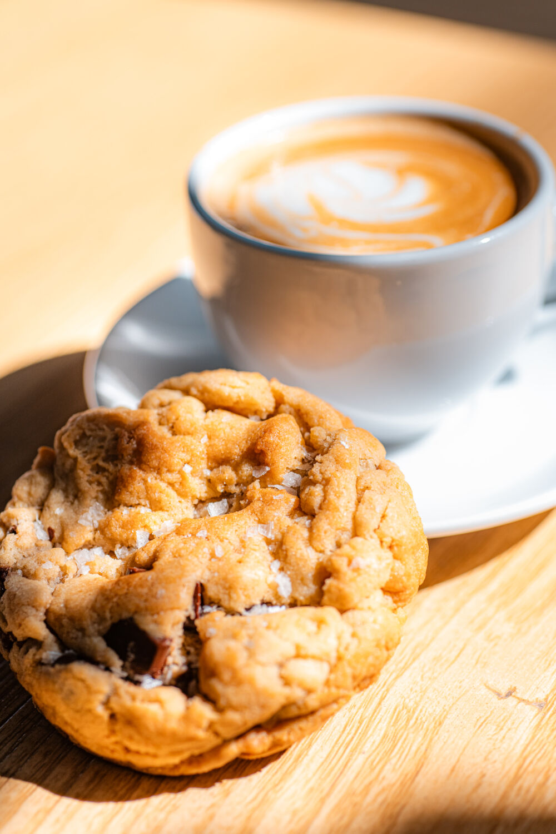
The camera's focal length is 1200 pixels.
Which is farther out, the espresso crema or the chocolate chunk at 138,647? the espresso crema
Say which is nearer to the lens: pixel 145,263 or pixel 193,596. pixel 193,596
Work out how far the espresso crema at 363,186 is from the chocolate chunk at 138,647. 158 mm
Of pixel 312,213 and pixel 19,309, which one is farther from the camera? pixel 19,309
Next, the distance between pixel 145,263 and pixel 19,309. 51 mm
